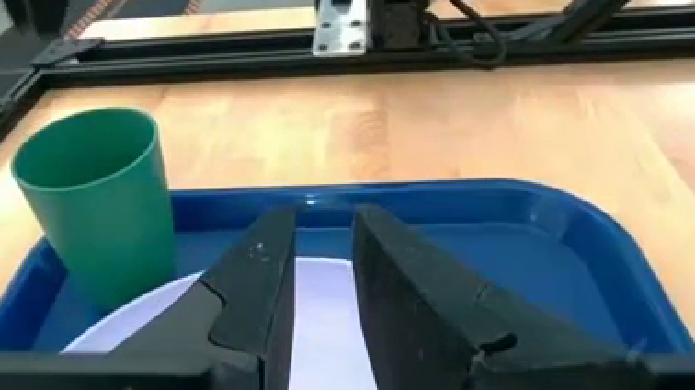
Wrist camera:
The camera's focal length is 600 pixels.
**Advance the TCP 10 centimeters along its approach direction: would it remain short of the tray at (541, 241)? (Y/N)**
Y

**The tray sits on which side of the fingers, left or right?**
right

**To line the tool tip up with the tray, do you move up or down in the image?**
It has to go down to point at the tray.

